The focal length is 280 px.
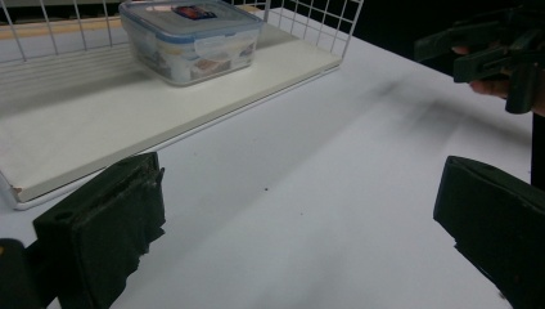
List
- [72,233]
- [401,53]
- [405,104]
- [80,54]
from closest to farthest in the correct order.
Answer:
[72,233], [80,54], [405,104], [401,53]

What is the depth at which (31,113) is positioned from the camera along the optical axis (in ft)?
0.661

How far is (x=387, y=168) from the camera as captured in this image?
255 millimetres

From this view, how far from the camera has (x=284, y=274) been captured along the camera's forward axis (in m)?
0.161

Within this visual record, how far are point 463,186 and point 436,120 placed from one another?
310 millimetres

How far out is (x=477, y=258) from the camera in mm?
76

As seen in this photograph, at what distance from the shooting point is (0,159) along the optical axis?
0.167 meters

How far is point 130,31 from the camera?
0.255 metres

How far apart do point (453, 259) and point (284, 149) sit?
148mm

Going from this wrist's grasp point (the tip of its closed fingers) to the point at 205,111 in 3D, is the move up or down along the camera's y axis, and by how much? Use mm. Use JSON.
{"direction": "up", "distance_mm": 45}

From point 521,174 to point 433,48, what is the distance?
0.165m

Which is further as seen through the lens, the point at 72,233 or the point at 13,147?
the point at 13,147

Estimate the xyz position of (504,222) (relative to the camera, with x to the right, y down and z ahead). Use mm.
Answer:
(58, 17, 69)

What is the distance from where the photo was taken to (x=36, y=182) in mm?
161

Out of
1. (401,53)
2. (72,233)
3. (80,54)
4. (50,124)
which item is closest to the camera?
(72,233)

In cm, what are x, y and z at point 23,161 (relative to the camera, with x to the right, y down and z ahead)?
(-15.2, 0.4, 17.0)

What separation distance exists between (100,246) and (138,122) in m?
0.175

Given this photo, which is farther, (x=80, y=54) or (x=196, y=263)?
(x=80, y=54)

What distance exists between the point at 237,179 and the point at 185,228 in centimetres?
5.4

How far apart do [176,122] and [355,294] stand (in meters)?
0.176

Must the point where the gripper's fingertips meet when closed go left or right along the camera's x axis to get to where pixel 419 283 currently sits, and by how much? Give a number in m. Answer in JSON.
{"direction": "right", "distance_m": 0.082}

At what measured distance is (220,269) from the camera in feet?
0.513

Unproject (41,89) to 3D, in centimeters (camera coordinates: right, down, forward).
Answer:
(-18.7, -5.3, 22.4)

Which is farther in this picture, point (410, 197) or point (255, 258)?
point (410, 197)

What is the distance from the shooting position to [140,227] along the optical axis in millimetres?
75

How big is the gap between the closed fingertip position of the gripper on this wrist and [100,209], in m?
0.071

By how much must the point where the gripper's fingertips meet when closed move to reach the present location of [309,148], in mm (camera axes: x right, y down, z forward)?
(24, -13, 142)
